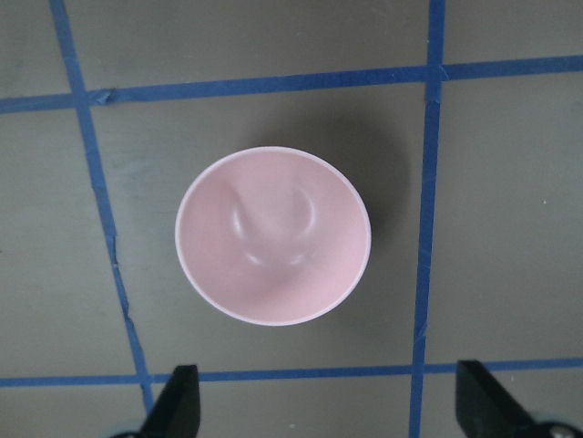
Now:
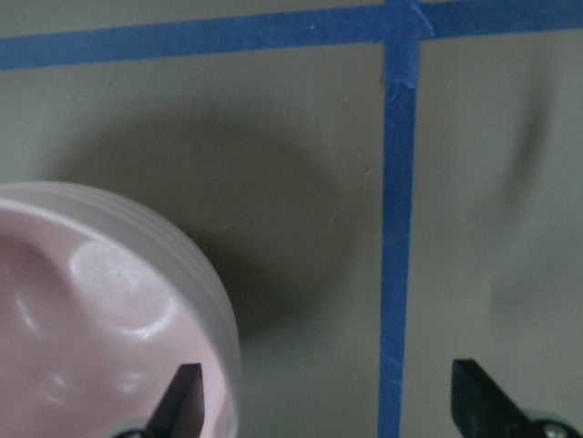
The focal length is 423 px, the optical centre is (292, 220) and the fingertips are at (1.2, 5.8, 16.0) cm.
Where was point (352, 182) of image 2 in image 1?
[408, 150]
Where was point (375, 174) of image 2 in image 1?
[419, 145]
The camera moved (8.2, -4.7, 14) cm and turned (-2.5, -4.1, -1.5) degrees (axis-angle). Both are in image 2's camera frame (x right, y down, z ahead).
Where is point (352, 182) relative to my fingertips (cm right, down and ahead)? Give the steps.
Match in image 1: (408, 150)
Lens distortion: small
Corrected for the turn = (408, 150) rotated by (2.5, 4.1, 1.5) degrees = (444, 133)
Shift in x = 444 - 352 = 92 px
Pixels from centre = 444 - 292 = 152 px
Depth = (focal length × move right - pixels from centre × move ahead) / shift = (423 × 8.2 - 152 × 14) / 92 = (3468.6 - 2128) / 92 = 1340.6 / 92 = 14.6 cm
Right of the camera = (x - centre x) × depth / focal length = (352 - 292) × 14.6 / 423 = 2.1 cm
Down from the camera = (y - centre y) × depth / focal length = (182 - 220) × 14.6 / 423 = -1.3 cm
From the fingertips = (right, down, depth) - fingertips = (2.1, -1.3, 14.6) - (1.2, 5.8, 16.0) = (0.9, -7.1, -1.4) cm
Between the fingers? no
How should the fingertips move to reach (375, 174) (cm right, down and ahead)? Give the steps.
Match in image 1: (419, 145)
Lens distortion: small
Corrected for the turn = (419, 145) rotated by (2.5, 4.1, 1.5) degrees = (456, 128)
Shift in x = 456 - 375 = 81 px
Pixels from centre = 456 - 292 = 164 px
Depth = (focal length × move right - pixels from centre × move ahead) / shift = (423 × 8.2 - 164 × 14) / 81 = (3468.6 - 2296) / 81 = 1172.6 / 81 = 14.5 cm
Right of the camera = (x - centre x) × depth / focal length = (375 - 292) × 14.5 / 423 = 2.8 cm
Down from the camera = (y - centre y) × depth / focal length = (174 - 220) × 14.5 / 423 = -1.6 cm
From the fingertips = (right, down, depth) - fingertips = (2.8, -1.6, 14.5) - (1.2, 5.8, 16.0) = (1.6, -7.4, -1.5) cm
Between the fingers? no
